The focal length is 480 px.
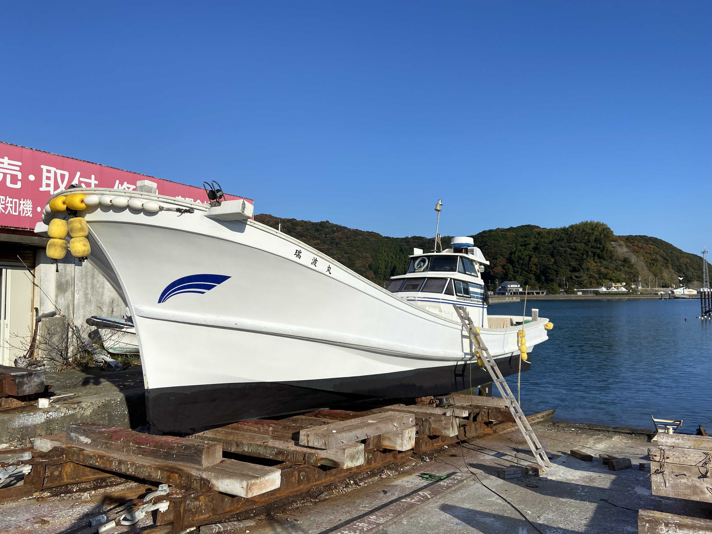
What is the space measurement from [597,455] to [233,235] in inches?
239

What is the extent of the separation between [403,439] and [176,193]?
29.7ft

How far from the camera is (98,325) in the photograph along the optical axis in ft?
30.1

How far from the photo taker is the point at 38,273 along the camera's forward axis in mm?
9133

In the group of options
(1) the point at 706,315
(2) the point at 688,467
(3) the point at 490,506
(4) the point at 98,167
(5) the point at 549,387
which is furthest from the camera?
(1) the point at 706,315

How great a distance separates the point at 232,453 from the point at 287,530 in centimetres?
251

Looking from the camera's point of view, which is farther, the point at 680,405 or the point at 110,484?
the point at 680,405

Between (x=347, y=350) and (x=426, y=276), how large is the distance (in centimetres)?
411

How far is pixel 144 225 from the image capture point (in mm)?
4715

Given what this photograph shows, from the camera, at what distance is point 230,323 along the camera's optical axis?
17.2 ft

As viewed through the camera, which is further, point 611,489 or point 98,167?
point 98,167

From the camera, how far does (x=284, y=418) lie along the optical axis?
6430 millimetres

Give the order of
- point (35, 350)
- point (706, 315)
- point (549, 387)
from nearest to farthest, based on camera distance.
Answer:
point (35, 350), point (549, 387), point (706, 315)

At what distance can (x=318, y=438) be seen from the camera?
15.8 feet

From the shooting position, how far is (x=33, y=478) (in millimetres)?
4586

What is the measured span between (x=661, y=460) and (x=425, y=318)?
382 cm

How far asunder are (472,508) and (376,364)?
7.99 ft

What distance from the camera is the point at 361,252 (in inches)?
2183

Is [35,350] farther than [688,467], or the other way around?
[35,350]

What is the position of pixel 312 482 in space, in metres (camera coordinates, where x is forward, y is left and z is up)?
(4.89, 0.45, -2.22)

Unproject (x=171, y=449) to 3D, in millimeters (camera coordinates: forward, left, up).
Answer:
(4410, 1717, -1692)

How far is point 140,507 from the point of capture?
3846 mm

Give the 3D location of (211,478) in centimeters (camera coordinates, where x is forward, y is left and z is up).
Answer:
(394, 120, -175)
